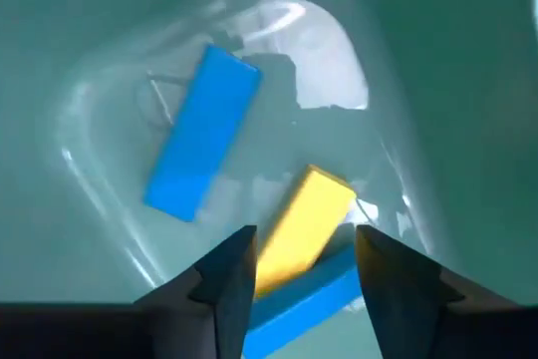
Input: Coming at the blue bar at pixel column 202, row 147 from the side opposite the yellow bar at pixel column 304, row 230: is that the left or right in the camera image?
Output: left
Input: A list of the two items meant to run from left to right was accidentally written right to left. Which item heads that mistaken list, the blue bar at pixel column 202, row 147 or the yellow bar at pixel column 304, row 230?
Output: the yellow bar
